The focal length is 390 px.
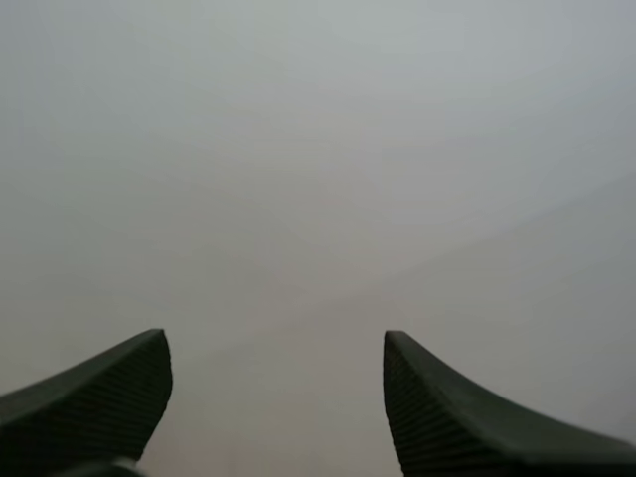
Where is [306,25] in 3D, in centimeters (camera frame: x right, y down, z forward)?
(-1.0, -16.4, 28.8)

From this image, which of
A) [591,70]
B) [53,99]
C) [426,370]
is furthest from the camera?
[53,99]

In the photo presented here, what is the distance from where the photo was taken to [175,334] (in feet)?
1.207

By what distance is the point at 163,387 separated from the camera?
0.111 meters

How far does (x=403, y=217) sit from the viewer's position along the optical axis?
1.055 ft

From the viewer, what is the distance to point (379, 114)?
0.300 m

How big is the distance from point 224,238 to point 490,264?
0.231 meters

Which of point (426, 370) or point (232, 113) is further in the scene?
point (232, 113)

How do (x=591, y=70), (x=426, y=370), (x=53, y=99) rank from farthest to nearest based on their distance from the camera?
(x=53, y=99) > (x=591, y=70) > (x=426, y=370)

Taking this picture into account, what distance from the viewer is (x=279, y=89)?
11.79 inches

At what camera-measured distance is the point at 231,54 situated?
0.295m

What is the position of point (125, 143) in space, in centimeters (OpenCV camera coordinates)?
(-16.2, -8.3, 31.9)

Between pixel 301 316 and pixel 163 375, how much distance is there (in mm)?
247

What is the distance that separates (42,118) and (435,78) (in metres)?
0.321

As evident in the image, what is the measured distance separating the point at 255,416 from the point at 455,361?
0.672 feet

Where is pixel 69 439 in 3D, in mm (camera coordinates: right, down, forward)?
(-48, 37, 72)

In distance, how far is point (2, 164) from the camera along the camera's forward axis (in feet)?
1.084

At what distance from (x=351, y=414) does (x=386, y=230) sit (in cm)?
19.2

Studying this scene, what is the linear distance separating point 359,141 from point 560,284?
0.698 feet

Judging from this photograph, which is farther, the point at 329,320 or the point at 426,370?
the point at 329,320

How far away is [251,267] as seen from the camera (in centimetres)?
34.3

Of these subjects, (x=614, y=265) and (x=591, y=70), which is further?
(x=614, y=265)

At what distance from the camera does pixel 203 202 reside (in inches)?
12.95
